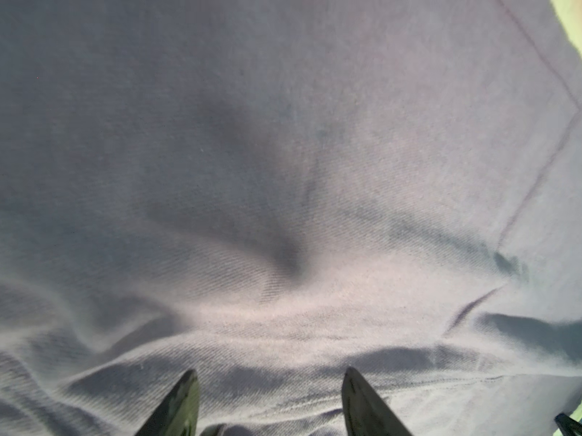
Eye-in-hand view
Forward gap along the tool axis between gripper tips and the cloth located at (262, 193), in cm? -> That'd be 3.7 centimetres.
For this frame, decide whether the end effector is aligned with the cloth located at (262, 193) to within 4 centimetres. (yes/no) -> No.
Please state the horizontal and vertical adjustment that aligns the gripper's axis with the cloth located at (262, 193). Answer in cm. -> The gripper should go 0.2 centimetres to the left and 5.6 centimetres up.
